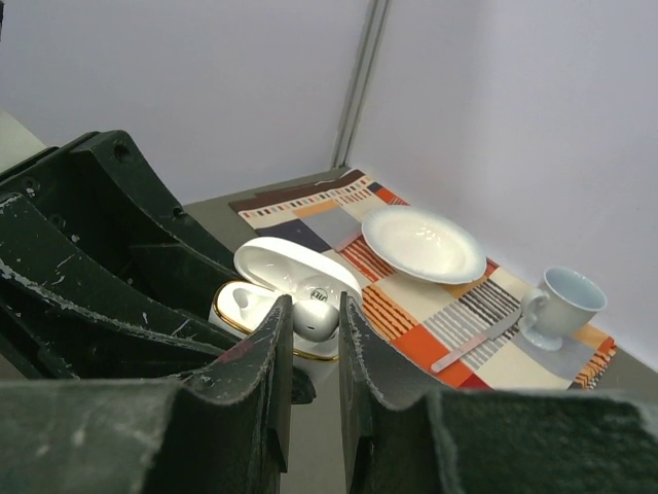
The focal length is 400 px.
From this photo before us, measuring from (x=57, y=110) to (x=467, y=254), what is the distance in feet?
2.046

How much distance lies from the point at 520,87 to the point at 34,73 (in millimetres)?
676

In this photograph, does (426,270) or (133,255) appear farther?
(426,270)

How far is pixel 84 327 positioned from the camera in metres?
0.137

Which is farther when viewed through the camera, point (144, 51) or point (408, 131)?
point (408, 131)

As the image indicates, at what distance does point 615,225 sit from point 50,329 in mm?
708

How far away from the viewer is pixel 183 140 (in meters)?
0.645

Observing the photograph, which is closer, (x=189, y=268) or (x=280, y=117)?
(x=189, y=268)

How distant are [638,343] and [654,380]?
0.217ft

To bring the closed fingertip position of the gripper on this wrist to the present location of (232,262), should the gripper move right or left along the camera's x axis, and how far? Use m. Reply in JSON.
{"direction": "left", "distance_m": 0.036}

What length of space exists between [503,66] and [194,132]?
51.1 centimetres

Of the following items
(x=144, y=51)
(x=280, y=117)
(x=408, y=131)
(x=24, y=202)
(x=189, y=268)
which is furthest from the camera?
(x=408, y=131)

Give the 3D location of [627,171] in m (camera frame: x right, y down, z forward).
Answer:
(0.429, -0.113, 0.572)

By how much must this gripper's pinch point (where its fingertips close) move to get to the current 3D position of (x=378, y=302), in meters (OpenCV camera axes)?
(0.074, 0.053, 0.421)

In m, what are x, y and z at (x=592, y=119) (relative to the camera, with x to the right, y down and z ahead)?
(0.387, -0.191, 0.584)

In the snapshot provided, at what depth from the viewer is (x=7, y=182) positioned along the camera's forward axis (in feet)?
0.419

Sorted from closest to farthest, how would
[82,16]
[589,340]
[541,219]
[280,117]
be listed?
[82,16] < [589,340] < [541,219] < [280,117]

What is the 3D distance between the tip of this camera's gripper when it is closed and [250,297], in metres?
0.028

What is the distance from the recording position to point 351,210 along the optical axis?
75.6 centimetres

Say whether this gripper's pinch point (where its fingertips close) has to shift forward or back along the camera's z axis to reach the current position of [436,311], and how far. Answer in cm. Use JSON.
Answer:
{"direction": "forward", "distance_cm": 43.3}

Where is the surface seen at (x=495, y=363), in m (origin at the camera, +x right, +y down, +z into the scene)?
(0.218, 0.149, 0.526)

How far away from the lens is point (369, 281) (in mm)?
602

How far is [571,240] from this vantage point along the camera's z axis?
0.652 meters

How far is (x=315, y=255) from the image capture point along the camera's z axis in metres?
0.158

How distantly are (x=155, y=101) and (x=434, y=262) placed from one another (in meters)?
0.493

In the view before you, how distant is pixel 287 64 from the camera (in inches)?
27.52

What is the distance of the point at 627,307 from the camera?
2.034ft
